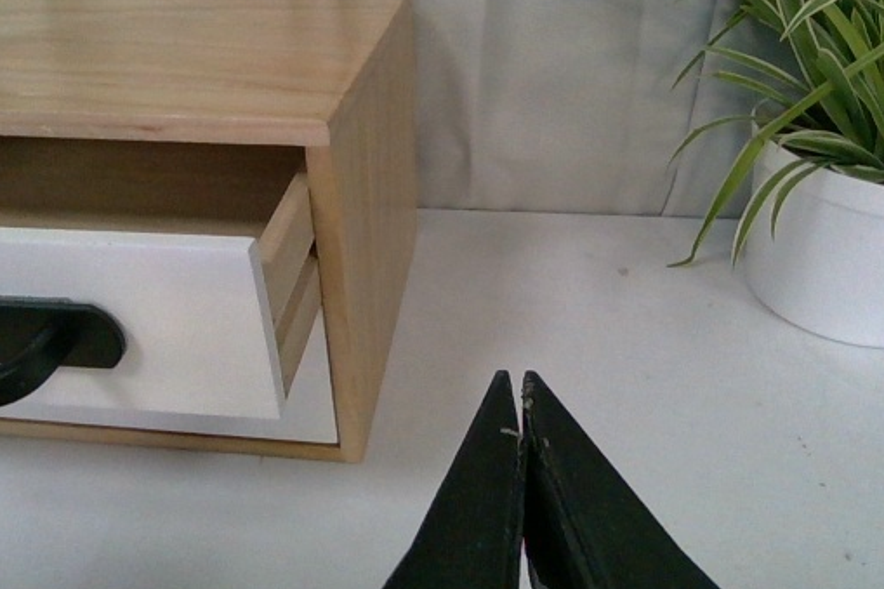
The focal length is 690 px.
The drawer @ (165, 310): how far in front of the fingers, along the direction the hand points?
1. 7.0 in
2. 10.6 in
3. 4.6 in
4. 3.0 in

3

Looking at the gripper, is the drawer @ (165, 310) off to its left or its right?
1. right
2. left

2

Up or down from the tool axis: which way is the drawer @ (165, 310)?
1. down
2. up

1

